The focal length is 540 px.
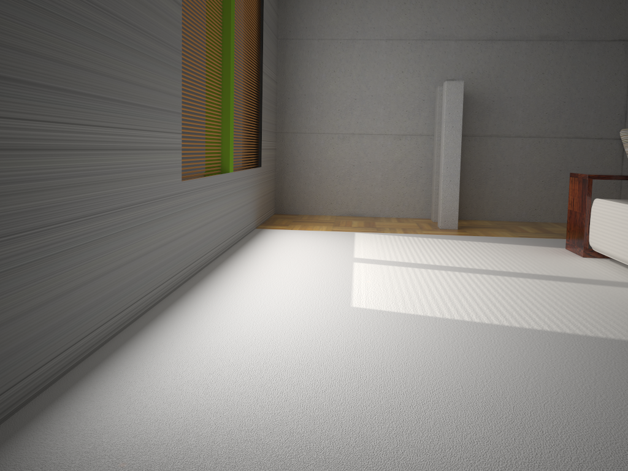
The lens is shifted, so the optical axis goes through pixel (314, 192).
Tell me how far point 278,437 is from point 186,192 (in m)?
2.10

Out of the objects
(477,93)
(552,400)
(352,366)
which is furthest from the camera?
(477,93)

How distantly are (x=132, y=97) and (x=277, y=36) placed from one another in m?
4.74

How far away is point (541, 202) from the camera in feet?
23.0

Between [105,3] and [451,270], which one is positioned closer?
[105,3]

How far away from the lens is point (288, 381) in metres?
2.07

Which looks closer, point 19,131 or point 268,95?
point 19,131

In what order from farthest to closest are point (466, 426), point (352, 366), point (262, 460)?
1. point (352, 366)
2. point (466, 426)
3. point (262, 460)

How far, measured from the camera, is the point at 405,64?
7007 mm

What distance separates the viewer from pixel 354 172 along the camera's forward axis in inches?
282

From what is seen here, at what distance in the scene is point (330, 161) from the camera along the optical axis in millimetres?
7184

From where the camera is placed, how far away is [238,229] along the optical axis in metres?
5.08

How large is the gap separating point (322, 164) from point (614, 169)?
372cm

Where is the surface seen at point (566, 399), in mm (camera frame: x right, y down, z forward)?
(915, 752, 1966)

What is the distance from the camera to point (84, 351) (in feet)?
7.31

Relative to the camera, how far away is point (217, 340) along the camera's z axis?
2.49 m

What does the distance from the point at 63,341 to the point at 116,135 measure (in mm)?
925

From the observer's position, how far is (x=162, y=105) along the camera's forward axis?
9.93 ft

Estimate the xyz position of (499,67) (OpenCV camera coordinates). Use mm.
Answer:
(2366, -1594, 6915)

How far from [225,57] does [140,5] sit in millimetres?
1898

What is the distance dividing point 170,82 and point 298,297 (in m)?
1.47

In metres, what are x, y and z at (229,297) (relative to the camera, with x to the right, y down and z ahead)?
(-0.50, 0.62, 3.20)

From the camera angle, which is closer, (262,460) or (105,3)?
(262,460)
